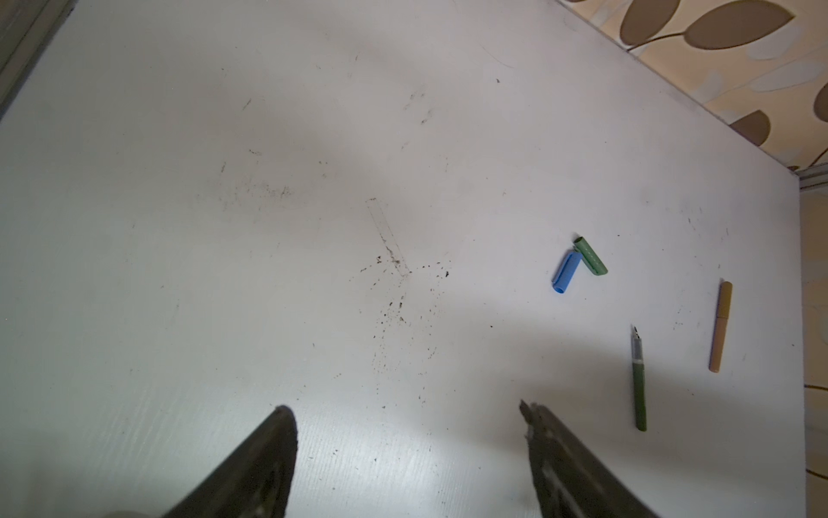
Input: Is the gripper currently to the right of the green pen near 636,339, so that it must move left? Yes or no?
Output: no
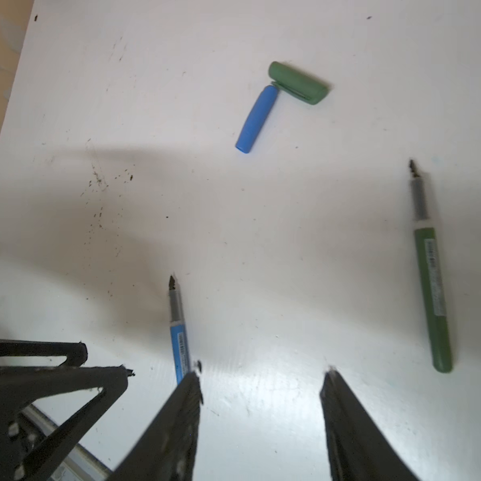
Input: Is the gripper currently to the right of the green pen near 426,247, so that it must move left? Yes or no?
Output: no
